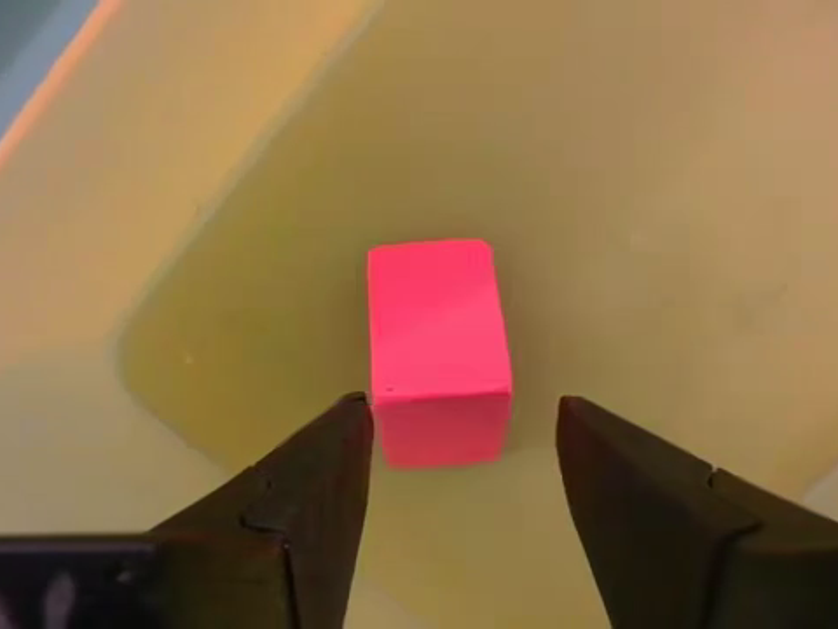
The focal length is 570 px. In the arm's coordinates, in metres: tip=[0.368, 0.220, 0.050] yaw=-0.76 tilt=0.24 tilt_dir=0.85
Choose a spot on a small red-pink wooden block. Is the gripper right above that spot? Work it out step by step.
Small red-pink wooden block: at (439, 350)
Going straight down, the gripper lands at: (465, 412)
Gap right in the picture: about -0.005 m
Gap up in the picture: about 0.013 m
Picture right, in the arm's axes = (cos(yaw), sin(yaw)) = (cos(-0.76), sin(-0.76)) = (0.725, -0.689)
Picture up, in the arm's axes = (-sin(yaw), cos(yaw)) = (0.689, 0.725)
Move = gap right * picture right + gap up * picture up = -0.005 * (0.725, -0.689) + 0.013 * (0.689, 0.725) = (0.005, 0.013) m
New position = tip + move = (0.368, 0.220) + (0.005, 0.013) = (0.373, 0.233) m
Distance to move = sqrt(0.005^2 + 0.013^2) = 0.014 m
Lined up (within 0.02 m)? 0.014 < 0.02, so yes
